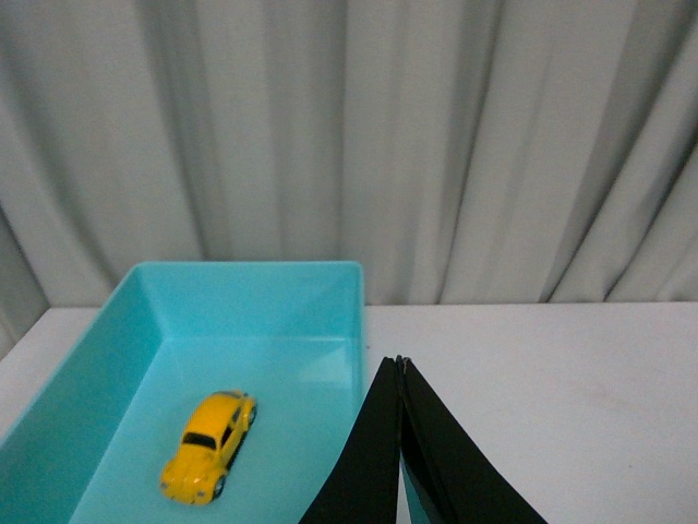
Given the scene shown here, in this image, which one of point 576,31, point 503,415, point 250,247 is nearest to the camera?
point 576,31

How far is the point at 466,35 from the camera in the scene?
1.242 ft

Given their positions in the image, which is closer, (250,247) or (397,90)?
(397,90)

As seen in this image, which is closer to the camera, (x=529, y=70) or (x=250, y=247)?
(x=529, y=70)

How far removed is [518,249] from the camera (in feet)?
1.660

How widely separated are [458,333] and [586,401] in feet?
0.490

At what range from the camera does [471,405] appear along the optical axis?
0.437 meters

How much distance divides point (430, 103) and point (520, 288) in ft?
0.891

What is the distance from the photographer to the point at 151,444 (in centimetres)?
38.7

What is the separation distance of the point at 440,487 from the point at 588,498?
0.383 meters

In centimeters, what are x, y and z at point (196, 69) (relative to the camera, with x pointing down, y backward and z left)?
(-18.1, -39.3, 13.8)

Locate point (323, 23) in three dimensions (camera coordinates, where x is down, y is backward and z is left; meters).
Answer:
(-0.211, -0.373, 0.022)

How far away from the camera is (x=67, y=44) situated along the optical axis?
0.374 m

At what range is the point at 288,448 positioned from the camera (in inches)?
15.14

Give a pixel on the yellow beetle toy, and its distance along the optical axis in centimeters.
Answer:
[209,445], 34.8 centimeters

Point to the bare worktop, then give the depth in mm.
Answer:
[545,371], 476 mm

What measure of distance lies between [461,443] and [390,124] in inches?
15.10

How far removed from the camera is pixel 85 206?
1.553ft

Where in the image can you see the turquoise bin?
(356, 328)

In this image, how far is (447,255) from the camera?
1.723 feet
